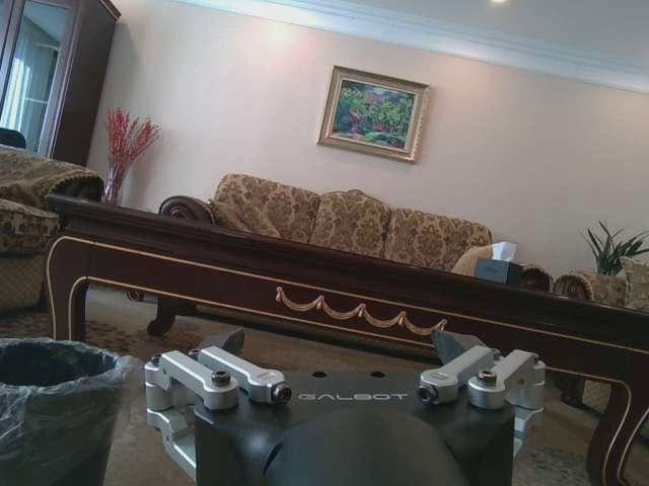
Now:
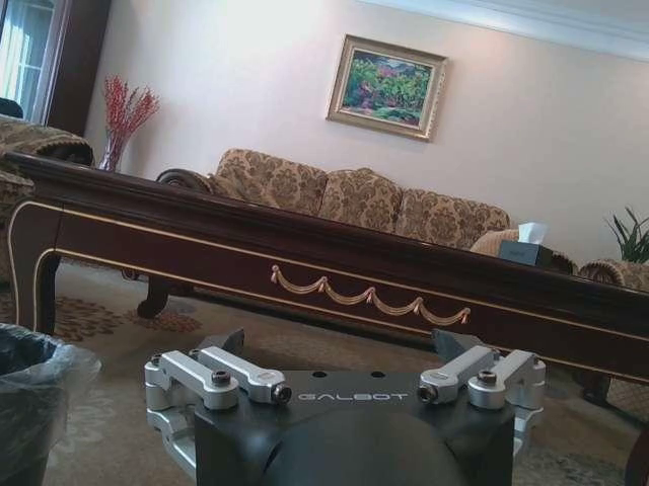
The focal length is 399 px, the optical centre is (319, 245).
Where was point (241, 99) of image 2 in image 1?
[237, 127]
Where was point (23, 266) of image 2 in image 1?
[59, 293]
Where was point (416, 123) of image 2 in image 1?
[401, 146]
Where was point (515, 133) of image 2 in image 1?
[495, 154]
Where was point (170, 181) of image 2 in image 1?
[174, 208]
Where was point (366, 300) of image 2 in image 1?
[358, 314]
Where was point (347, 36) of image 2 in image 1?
[335, 67]
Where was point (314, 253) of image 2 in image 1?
[313, 276]
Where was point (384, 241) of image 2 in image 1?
[372, 264]
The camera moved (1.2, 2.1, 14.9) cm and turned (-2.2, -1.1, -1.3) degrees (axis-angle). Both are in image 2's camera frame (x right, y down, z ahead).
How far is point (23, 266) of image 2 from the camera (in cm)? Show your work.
In image 1: (59, 293)
Lens distortion: small
With the camera's turn undone = (59, 293) rotated by (2.2, 1.1, 1.3) degrees = (70, 271)
Shift in x = 70 − 23 = 47 px
Pixels from centre = 70 − 319 = -249 px
Depth = (focal length × move right − pixels from centre × move ahead) / shift = (399 × 1.2 − (-249) × 14.9) / 47 = (478.8 − (-3710.1)) / 47 = 4188.9 / 47 = 89.1 cm
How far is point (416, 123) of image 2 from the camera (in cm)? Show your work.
In image 1: (401, 146)
Lens distortion: small
With the camera's turn undone = (401, 146) rotated by (2.2, 1.1, 1.3) degrees = (412, 131)
Shift in y = 131 − 123 = 8 px, too small to triangulate
Depth by eye ≈ 297.1 cm
